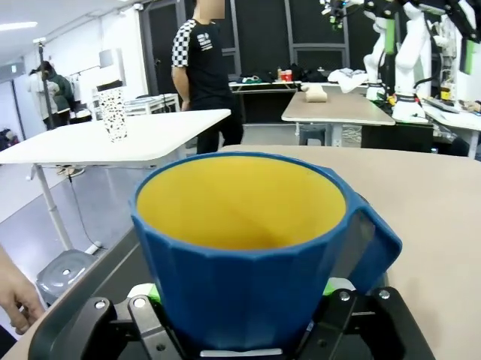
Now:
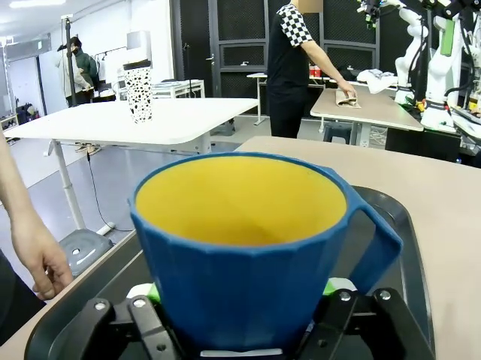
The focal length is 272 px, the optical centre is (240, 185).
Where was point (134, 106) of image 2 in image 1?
[110, 126]
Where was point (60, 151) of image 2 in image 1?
[42, 174]
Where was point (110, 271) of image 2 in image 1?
[100, 276]
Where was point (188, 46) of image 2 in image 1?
[159, 61]
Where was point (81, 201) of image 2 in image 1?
[66, 223]
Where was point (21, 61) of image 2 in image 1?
out of view
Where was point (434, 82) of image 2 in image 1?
[402, 76]
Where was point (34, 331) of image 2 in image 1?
[37, 333]
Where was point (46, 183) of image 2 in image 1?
[30, 208]
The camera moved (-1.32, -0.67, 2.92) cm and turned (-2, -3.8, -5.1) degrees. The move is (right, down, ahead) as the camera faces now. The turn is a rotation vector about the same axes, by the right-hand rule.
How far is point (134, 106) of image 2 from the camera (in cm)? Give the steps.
Match in image 1: (110, 126)
Lens distortion: too large to triangulate
Depth by eye ~ 72.2 cm
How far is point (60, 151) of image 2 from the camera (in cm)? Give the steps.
Match in image 1: (42, 174)
Lens distortion: too large to triangulate
Depth by eye ~ 122.6 cm
